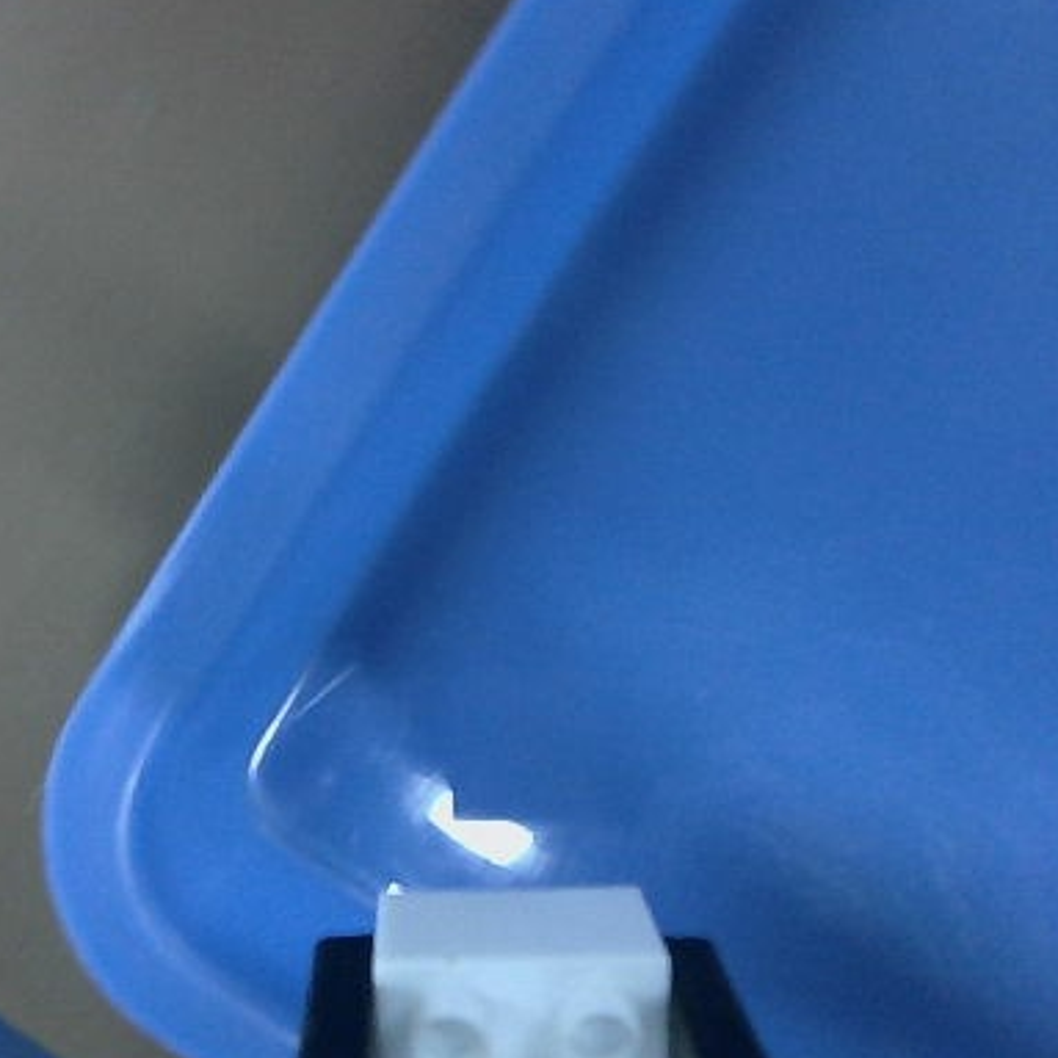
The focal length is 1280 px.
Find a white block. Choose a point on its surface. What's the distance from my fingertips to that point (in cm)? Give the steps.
Where the fingertips would meet: at (526, 1003), depth ≈ 16.0 cm
White block: at (526, 1034), depth ≈ 13.8 cm
Forward = object depth - fingertip depth = 13.8 - 16.0 = -2.2 cm
Right of the fingertips ≈ -0.2 cm
Down from the fingertips ≈ -0.5 cm
Total distance = sqrt(forward^2 + right^2 + down^2) = sqrt((-2.2)^2 + (-0.2)^2 + (-0.5)^2) = 2.3 cm
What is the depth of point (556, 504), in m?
0.21
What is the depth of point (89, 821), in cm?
18.9
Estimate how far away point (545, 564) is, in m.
0.21
